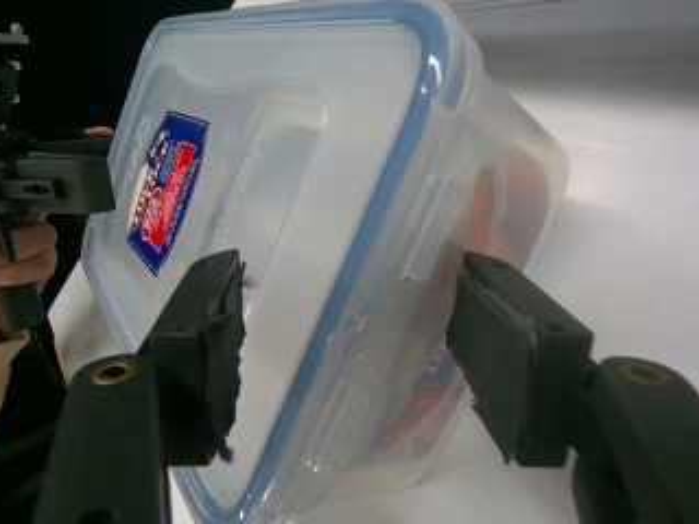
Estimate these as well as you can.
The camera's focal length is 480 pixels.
how far away is the surface at (667, 239) from the surface at (503, 363)
(Unit: m) Answer in JSON.

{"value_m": 0.080}

Which is the more distant of the surface at (370, 492) and the surface at (503, 363)? Answer in JSON.

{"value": "surface at (370, 492)"}

How far into the scene is the surface at (680, 219), counting from the camera, in m? Answer in JSON.

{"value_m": 0.129}

Report the depth value at the surface at (123, 232). (Unit: m) Answer in JSON.

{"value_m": 0.216}

How far does the surface at (158, 356) lie from the point of view of this shot, in m? Answer in JSON.

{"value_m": 0.067}

